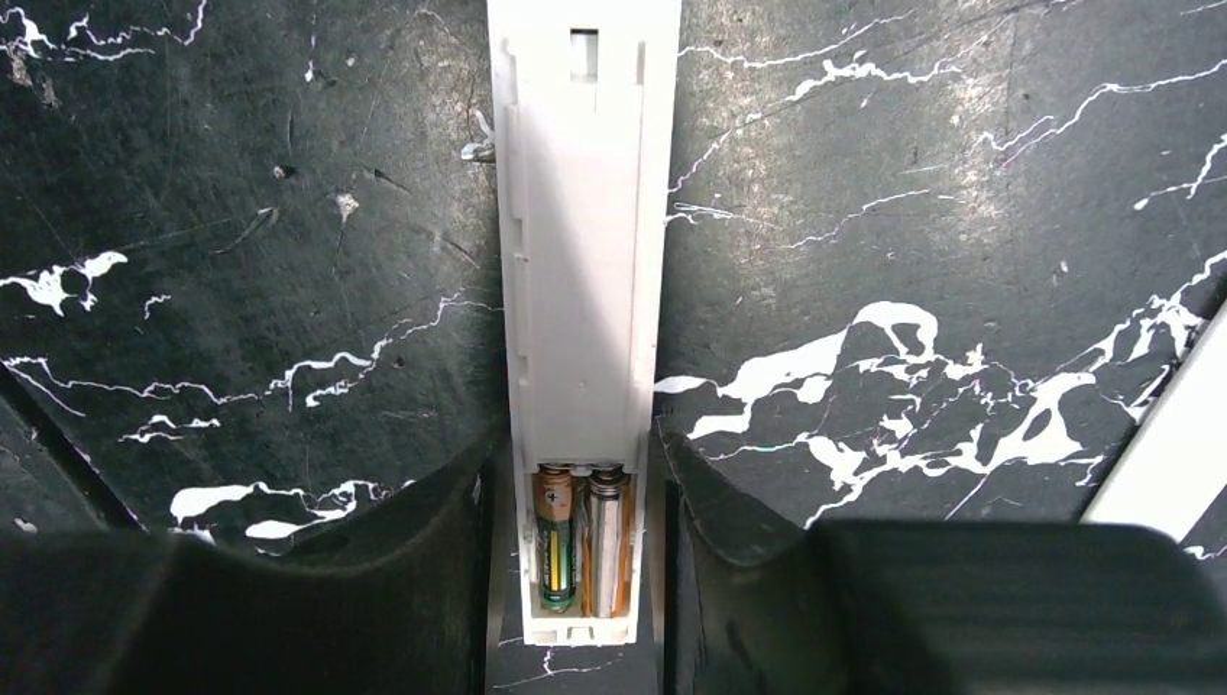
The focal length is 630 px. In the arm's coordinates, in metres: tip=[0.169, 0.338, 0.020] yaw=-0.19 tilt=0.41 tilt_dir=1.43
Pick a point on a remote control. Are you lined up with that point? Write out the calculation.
Remote control: at (586, 261)
Going straight down, the gripper lands at: (581, 428)
Offset right in the image ~ 0.003 m
Offset up in the image ~ 0.046 m
Image right, in the arm's axes = (cos(yaw), sin(yaw)) = (cos(-0.19), sin(-0.19)) = (0.982, -0.189)
Image up, in the arm's axes = (-sin(yaw), cos(yaw)) = (0.189, 0.982)
Move = offset right * image right + offset up * image up = 0.003 * (0.982, -0.189) + 0.046 * (0.189, 0.982) = (0.012, 0.045) m
New position = tip + move = (0.169, 0.338) + (0.012, 0.045) = (0.181, 0.383) m
Length of the move = sqrt(0.012**2 + 0.045**2) = 0.047 m
Lined up (within 0.02 m)? 0.047 >= 0.02, so no
